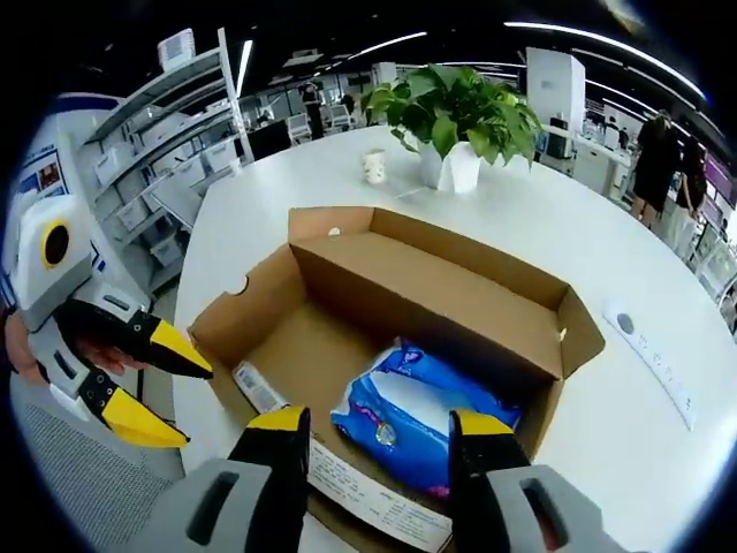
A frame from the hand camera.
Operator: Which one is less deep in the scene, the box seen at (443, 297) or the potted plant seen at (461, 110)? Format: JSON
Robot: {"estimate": "box"}
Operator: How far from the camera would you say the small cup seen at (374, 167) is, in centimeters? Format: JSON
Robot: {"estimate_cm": 53.4}
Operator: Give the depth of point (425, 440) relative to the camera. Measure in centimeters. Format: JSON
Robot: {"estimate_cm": 13.8}
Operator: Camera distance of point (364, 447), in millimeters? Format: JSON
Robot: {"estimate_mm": 161}
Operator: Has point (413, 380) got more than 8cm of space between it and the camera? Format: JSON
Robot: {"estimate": true}
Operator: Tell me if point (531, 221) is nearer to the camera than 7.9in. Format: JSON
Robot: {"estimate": false}
